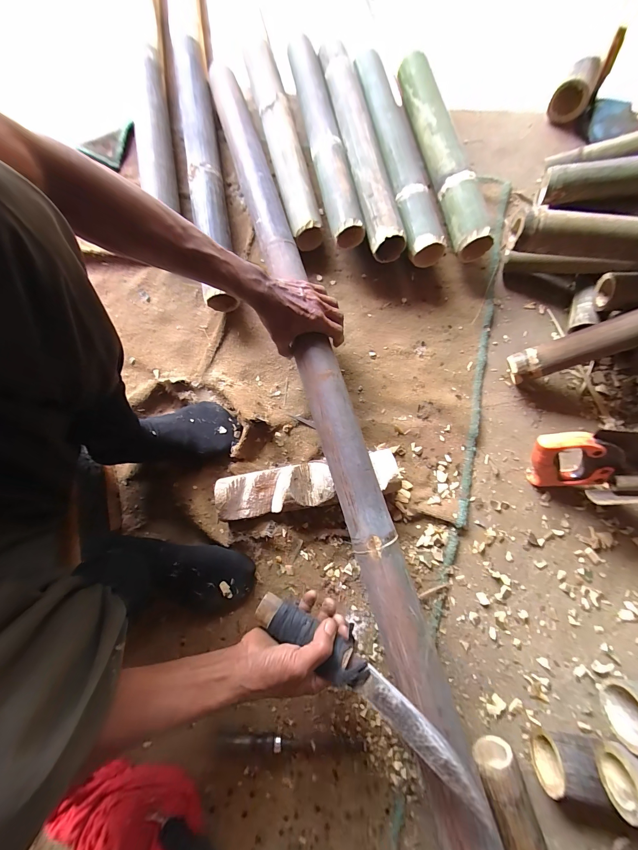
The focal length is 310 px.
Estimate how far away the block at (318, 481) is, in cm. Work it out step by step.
Edge pixels: (214, 501), (399, 469)
True size ≈ 32.0 cm
Size in the image = sqrt((399 - 214)^2 + (501 - 469)^2) = 188 px
Depth = focal length * true size / size in the image = 310 * 32.0 / 188 = 52.8 cm
